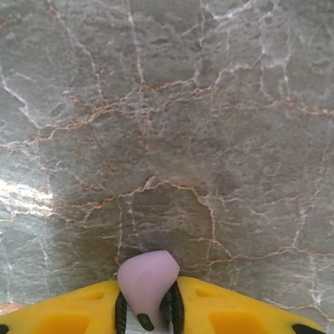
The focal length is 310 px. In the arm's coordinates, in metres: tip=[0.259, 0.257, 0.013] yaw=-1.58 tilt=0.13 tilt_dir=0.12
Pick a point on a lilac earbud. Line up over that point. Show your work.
Lilac earbud: at (147, 278)
Where the gripper would land: (149, 289)
Gap right in the picture ~ -0.001 m
Gap up in the picture ~ 0.010 m
Picture right, in the arm's axes = (cos(yaw), sin(yaw)) = (cos(-1.58), sin(-1.58)) = (-0.009, -1.000)
Picture up, in the arm's axes = (-sin(yaw), cos(yaw)) = (1.000, -0.009)
Move = gap right * picture right + gap up * picture up = -0.001 * (-0.009, -1.000) + 0.010 * (1.000, -0.009) = (0.010, 0.001) m
New position = tip + move = (0.259, 0.257) + (0.010, 0.001) = (0.269, 0.258) m
Length of the move = sqrt(0.010**2 + 0.001**2) = 0.010 m
Lined up already (within 0.02 m)? 0.010 < 0.02, so yes
